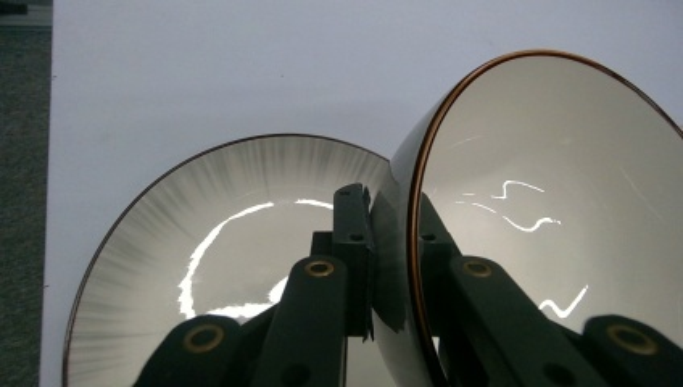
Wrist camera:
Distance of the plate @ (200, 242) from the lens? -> Looks like 0.170 metres.
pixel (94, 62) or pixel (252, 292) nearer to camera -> Looks like pixel (252, 292).
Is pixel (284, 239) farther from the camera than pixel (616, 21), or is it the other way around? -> It's pixel (616, 21).
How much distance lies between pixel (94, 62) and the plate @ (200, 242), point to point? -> roughly 0.138 metres
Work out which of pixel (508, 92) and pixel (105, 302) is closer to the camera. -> It looks like pixel (508, 92) is nearer.
